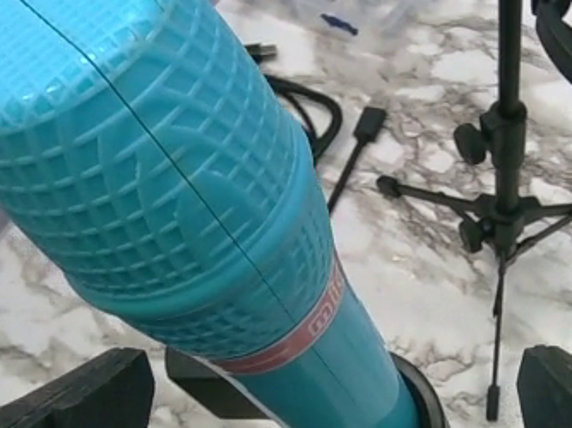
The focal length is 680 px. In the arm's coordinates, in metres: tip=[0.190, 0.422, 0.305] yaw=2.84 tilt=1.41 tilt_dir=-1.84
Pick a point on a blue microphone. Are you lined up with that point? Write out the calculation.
Blue microphone: at (95, 93)
Spot straight below the gripper: (333, 366)
Error right in the picture ~ -0.008 m
Error up in the picture ~ -0.002 m
Picture right, in the arm's axes = (cos(yaw), sin(yaw)) = (cos(2.84), sin(2.84)) = (-0.955, 0.297)
Picture up, in the arm's axes = (-sin(yaw), cos(yaw)) = (-0.297, -0.955)
Move = error right * picture right + error up * picture up = -0.008 * (-0.955, 0.297) + (-0.002) * (-0.297, -0.955) = (0.008, 0.000) m
Goal = tip + move = (0.190, 0.422) + (0.008, 0.000) = (0.198, 0.422) m
Length of the move = sqrt(0.008**2 + 0.000**2) = 0.008 m
Lined up (within 0.02 m)? 0.008 < 0.02, so yes
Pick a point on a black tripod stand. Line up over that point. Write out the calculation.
Black tripod stand: at (495, 218)
Spot straight below the gripper: (333, 366)
Error right in the picture ~ 0.050 m
Error up in the picture ~ 0.180 m
Picture right, in the arm's axes = (cos(yaw), sin(yaw)) = (cos(2.84), sin(2.84)) = (-0.955, 0.297)
Picture up, in the arm's axes = (-sin(yaw), cos(yaw)) = (-0.297, -0.955)
Move = error right * picture right + error up * picture up = 0.050 * (-0.955, 0.297) + 0.180 * (-0.297, -0.955) = (-0.101, -0.157) m
Goal = tip + move = (0.190, 0.422) + (-0.101, -0.157) = (0.089, 0.265) m
Length of the move = sqrt((-0.101)**2 + (-0.157)**2) = 0.187 m
Lined up already (within 0.02 m)? 0.187 >= 0.02, so no
